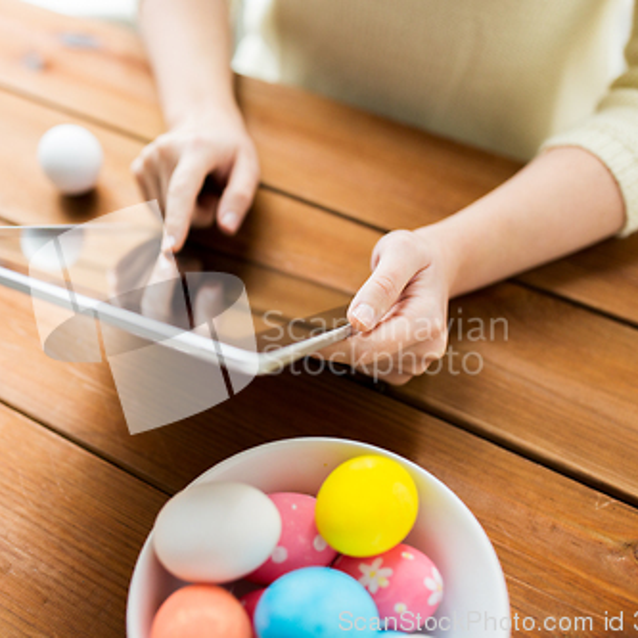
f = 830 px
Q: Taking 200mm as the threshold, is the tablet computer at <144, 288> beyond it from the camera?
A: yes
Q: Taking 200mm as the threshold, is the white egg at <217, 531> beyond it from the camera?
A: yes
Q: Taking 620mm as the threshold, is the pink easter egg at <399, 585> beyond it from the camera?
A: no
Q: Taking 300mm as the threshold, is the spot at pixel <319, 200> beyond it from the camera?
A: yes
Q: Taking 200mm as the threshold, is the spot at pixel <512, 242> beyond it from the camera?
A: yes
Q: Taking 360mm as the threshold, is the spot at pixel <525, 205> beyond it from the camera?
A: yes
